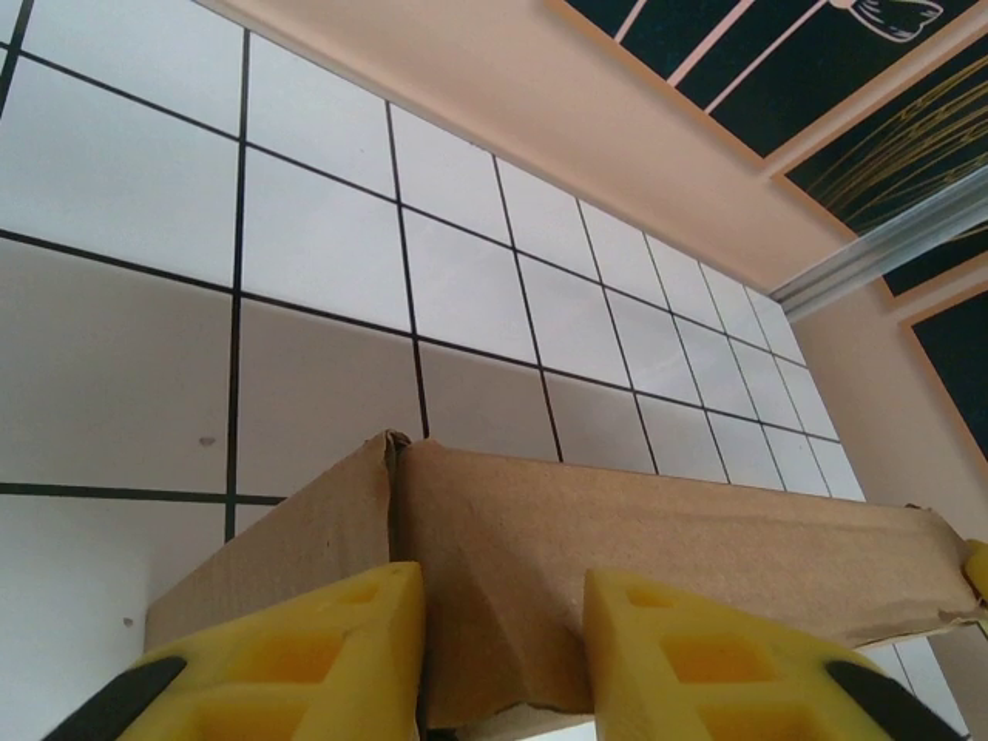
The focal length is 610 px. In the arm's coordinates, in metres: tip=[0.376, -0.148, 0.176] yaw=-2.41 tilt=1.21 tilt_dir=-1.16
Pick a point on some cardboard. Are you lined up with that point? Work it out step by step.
Cardboard: pixel (505, 533)
Where the gripper would land if it went straight down: (500, 596)
Offset right in the image: about 0.002 m
Offset up in the image: about 0.011 m
Image right, in the arm's axes = (cos(yaw), sin(yaw)) = (cos(-2.41), sin(-2.41)) = (-0.744, -0.668)
Image up, in the arm's axes = (-sin(yaw), cos(yaw)) = (0.668, -0.744)
Move = offset right * image right + offset up * image up = 0.002 * (-0.744, -0.668) + 0.011 * (0.668, -0.744) = (0.006, -0.010) m
New position = tip + move = (0.376, -0.148) + (0.006, -0.010) = (0.382, -0.158) m
Length of the move = sqrt(0.006^2 + (-0.010)^2) = 0.012 m
Lined up (within 0.02 m)? 0.012 < 0.02, so yes
